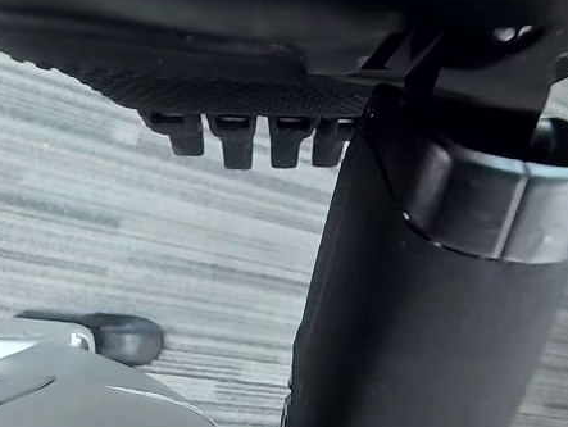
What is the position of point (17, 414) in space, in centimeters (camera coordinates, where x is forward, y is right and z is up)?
(10.2, -7.1, -5.4)

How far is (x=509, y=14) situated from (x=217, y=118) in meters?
0.078

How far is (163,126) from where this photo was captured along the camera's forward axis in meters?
0.109

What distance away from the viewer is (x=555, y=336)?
2.574ft

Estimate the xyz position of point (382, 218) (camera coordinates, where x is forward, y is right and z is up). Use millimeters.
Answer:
(48, 13, -1)

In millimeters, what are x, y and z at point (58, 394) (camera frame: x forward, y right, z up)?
(113, -67, -54)

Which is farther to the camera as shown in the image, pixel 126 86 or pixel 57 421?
pixel 57 421

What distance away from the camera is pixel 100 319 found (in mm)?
529

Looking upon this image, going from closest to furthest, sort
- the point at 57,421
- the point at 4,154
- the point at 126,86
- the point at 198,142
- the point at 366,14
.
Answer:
the point at 366,14 < the point at 126,86 < the point at 57,421 < the point at 198,142 < the point at 4,154

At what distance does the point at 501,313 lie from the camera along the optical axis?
0.151 feet

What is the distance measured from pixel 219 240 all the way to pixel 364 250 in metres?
0.566

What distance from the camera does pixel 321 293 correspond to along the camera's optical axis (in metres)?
0.062

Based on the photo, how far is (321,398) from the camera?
60 millimetres

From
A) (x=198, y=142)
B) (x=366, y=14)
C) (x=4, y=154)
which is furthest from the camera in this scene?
(x=4, y=154)

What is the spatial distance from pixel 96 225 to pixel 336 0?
585 mm

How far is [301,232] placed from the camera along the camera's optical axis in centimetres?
64.5

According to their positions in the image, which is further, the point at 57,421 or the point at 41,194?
the point at 41,194

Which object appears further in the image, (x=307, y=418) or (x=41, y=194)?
(x=41, y=194)

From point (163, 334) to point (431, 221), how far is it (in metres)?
0.578

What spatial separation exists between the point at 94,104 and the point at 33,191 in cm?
15.4

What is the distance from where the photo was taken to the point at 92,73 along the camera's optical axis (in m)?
0.066

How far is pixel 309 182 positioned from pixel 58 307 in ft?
1.380

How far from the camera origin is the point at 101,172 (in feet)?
1.868
